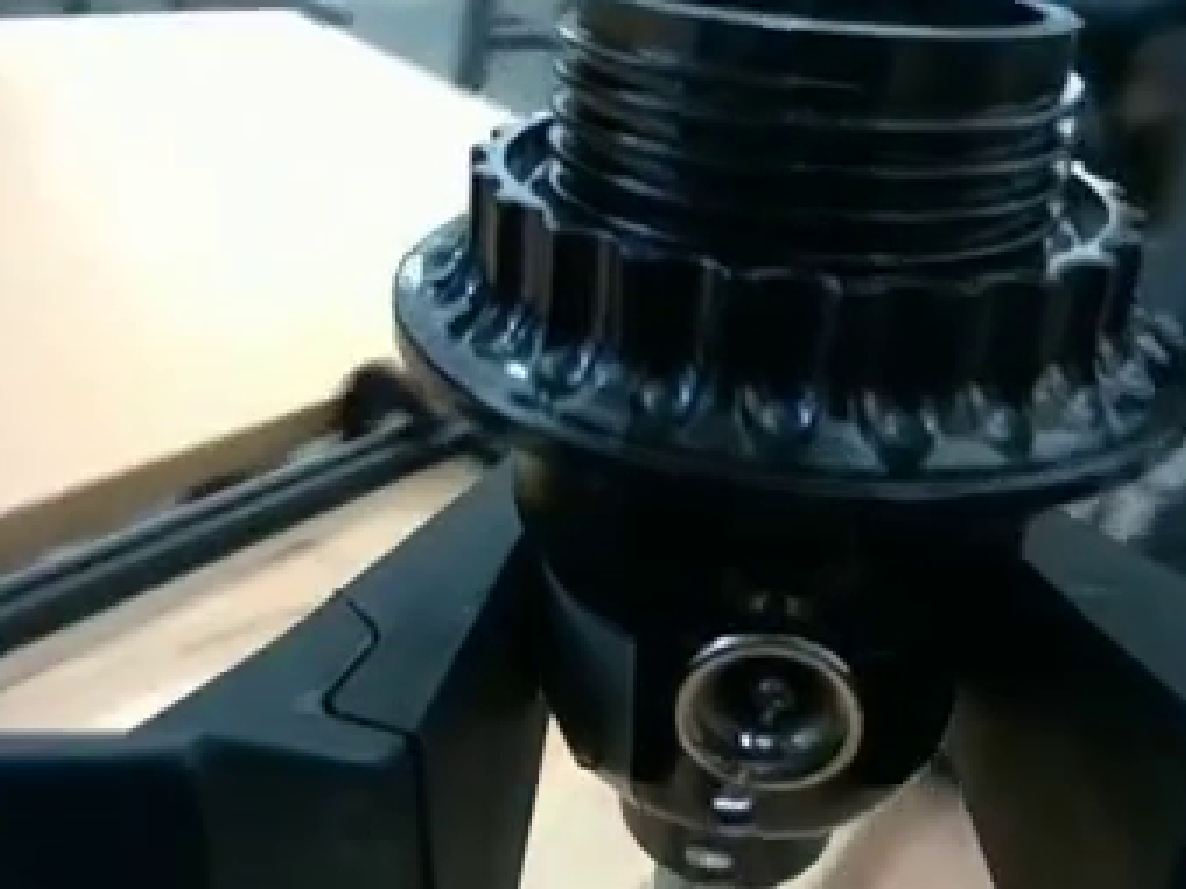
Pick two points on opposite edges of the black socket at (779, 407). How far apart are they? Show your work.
Actual span: about 4.5 cm
Edge pixels: (518, 516), (1138, 258)
Apparent span = sqrt((1138 - 518)^2 + (516 - 258)^2) = 672 px
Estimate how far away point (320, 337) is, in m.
0.719
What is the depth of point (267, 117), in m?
1.063
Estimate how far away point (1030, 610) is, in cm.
7.8
